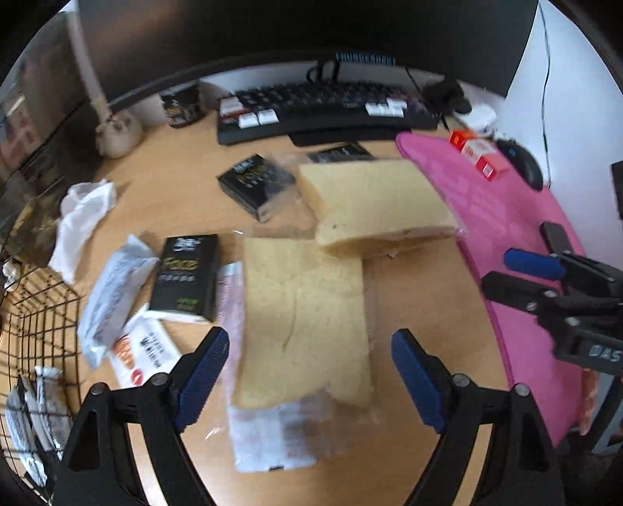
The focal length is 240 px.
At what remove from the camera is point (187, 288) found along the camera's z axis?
14.7cm

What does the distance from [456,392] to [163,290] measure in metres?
0.176

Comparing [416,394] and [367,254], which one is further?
[367,254]

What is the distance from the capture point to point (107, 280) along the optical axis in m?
0.141

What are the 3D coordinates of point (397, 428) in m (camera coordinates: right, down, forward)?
(0.060, 0.111, 0.126)

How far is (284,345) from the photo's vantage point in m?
0.126

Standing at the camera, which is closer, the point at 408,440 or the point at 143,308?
the point at 408,440

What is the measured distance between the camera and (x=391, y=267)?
18.2 cm

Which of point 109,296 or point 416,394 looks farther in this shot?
point 109,296

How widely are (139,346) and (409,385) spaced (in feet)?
0.597

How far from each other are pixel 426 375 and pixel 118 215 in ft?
1.005

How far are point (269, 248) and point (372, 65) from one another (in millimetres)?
380

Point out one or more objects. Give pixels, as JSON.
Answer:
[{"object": "black wire basket", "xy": [42, 323]}, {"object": "crumpled tissue", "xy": [81, 217]}]

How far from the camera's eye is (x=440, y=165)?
243 millimetres

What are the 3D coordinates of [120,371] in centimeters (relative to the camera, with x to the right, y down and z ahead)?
(-14.8, 8.4, 13.1)

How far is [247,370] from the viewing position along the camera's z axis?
11.6cm

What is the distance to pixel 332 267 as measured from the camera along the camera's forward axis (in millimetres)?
153

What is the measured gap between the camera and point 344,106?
0.258 metres
